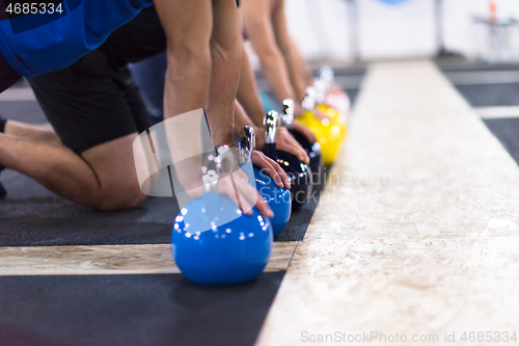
Operator: Not the length, the width: how wide is the blue kettlebell at [219, 234]?
Robot: 0.7 feet
Operator: What's the camera depth reading for the blue kettlebell at [219, 234]?
Robot: 5.8 feet
